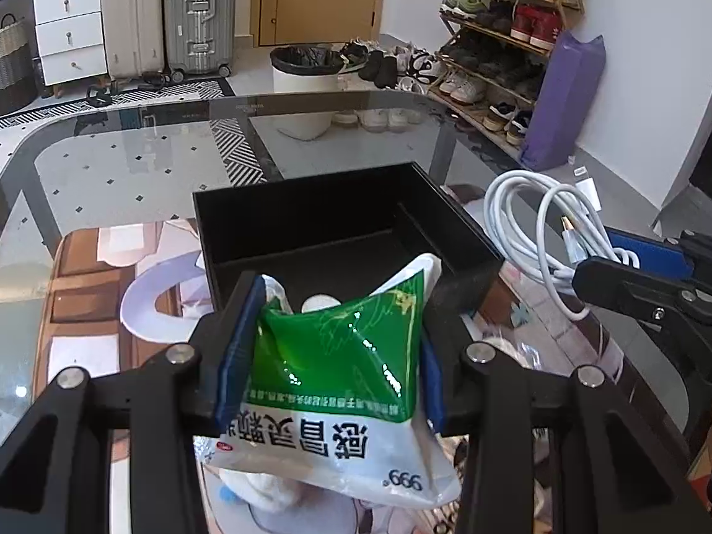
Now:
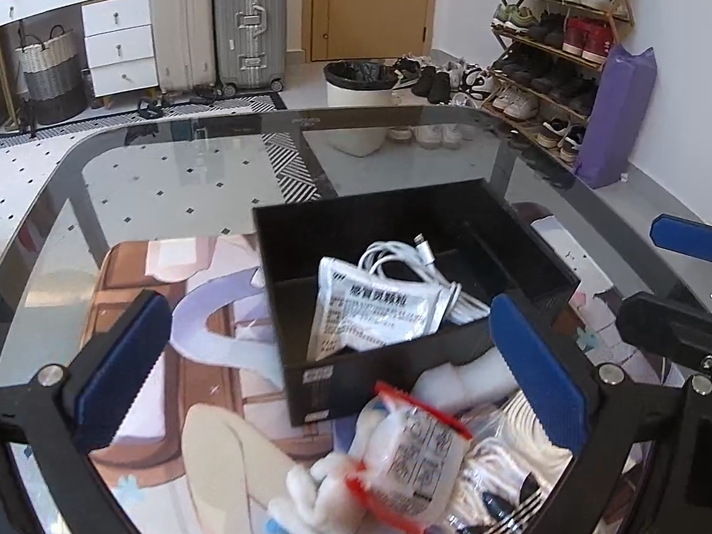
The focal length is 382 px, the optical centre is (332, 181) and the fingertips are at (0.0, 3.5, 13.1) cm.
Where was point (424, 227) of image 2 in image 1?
[360, 208]
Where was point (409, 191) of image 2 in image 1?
[344, 174]
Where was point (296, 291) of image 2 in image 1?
[237, 271]
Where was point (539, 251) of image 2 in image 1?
[469, 230]
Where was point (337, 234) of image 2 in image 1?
[275, 216]
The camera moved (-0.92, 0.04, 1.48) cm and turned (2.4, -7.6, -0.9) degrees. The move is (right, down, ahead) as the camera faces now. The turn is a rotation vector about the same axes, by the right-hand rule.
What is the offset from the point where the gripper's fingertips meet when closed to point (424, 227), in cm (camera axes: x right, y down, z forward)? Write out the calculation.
Same point in image 1: (360, 208)
Lens distortion: too large to triangulate
Depth ~ 28.2 cm
Right of the camera ~ 7.0 cm
Down from the camera ~ 3.5 cm
Offset = (right, down, depth) - fingertips = (7.0, 3.5, 28.2) - (0.0, 3.5, 13.1) = (7.0, 0.0, 15.1) cm
Would the fingertips close on that exact spot? no
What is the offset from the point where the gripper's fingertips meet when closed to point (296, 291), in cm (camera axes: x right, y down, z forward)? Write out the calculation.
Same point in image 1: (237, 271)
Lens distortion: small
With the camera's turn undone = (237, 271) rotated by (-2.4, 7.6, 0.9) degrees = (287, 285)
Shift in x = 287 - 296 = -9 px, too small to triangulate
Depth ~ 26.7 cm
Right of the camera ~ -2.6 cm
Down from the camera ~ 7.9 cm
Offset = (right, down, depth) - fingertips = (-2.6, 7.9, 26.7) - (0.0, 3.5, 13.1) = (-2.6, 4.4, 13.6) cm
Would the fingertips close on that exact spot? no
